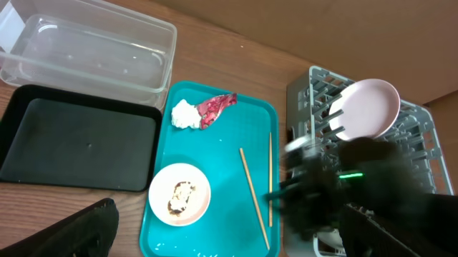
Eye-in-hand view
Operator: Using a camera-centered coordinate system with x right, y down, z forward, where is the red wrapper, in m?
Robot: (-0.046, -0.051, 0.560)
